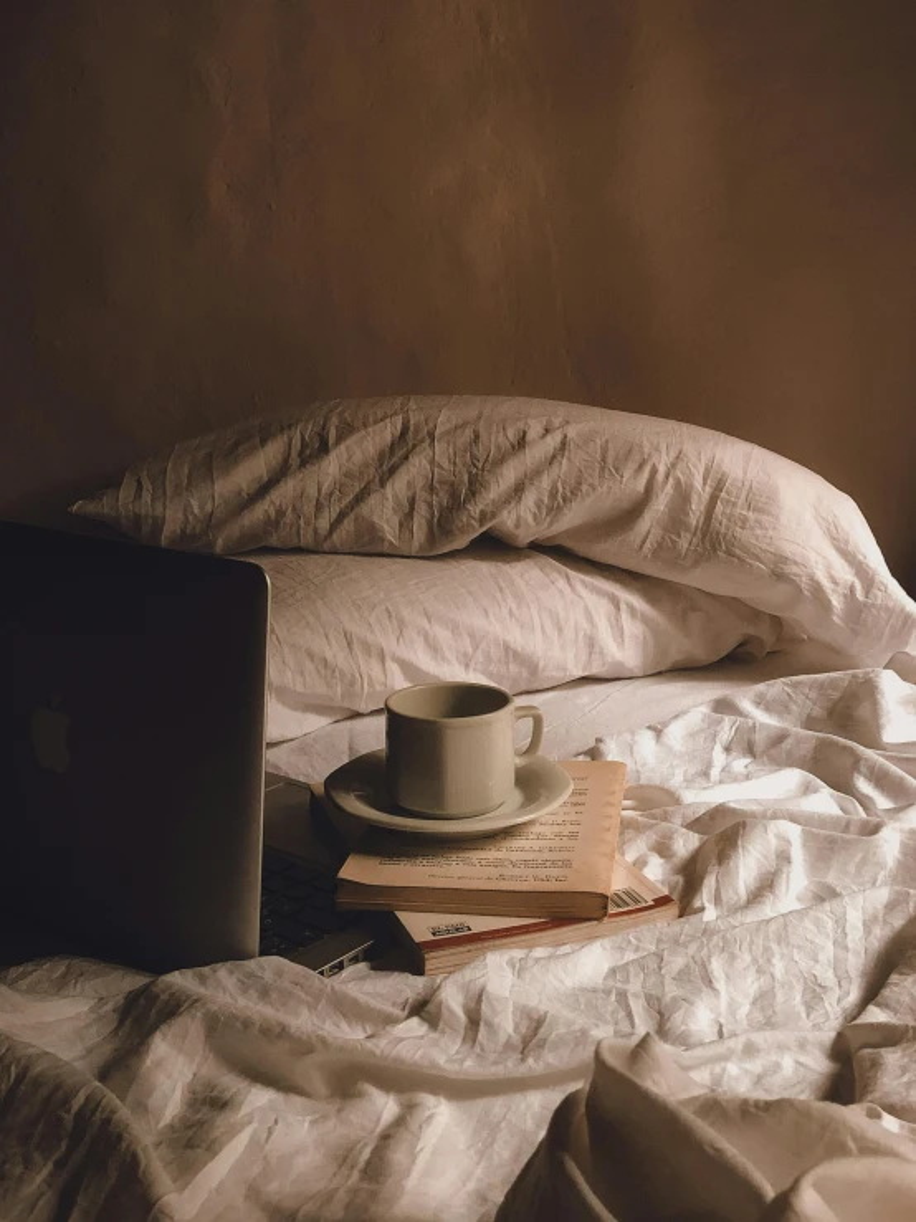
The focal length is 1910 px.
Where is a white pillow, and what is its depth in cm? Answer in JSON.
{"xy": [473, 627], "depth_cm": 157.5}
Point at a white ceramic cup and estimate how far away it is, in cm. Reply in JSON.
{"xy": [455, 748], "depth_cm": 115.4}
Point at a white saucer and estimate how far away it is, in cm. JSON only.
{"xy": [381, 807], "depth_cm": 119.2}
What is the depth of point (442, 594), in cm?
158.9
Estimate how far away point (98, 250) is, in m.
2.150
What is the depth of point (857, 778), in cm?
139.1
